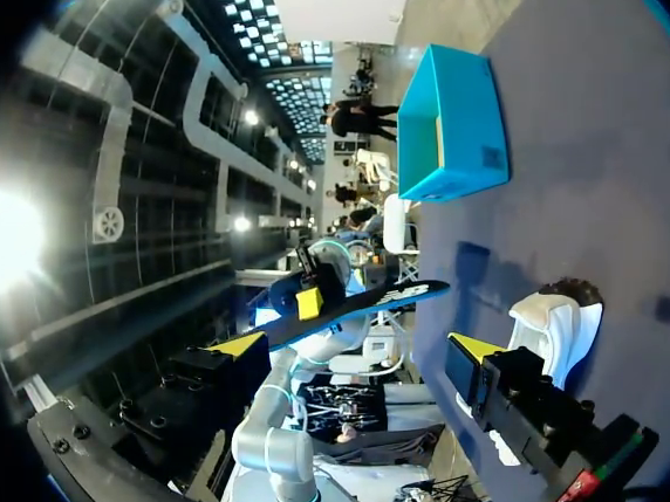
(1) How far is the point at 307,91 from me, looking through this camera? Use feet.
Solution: Roughly 21.2 feet
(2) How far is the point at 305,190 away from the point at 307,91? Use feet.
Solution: Roughly 10.6 feet
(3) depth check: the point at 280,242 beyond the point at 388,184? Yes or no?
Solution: Yes
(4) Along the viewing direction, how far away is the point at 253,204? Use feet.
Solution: Roughly 24.1 feet
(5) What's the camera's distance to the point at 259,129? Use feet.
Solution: Roughly 23.0 feet
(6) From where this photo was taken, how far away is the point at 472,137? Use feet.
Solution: Roughly 1.2 feet
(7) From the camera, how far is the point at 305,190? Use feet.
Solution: Roughly 25.6 feet
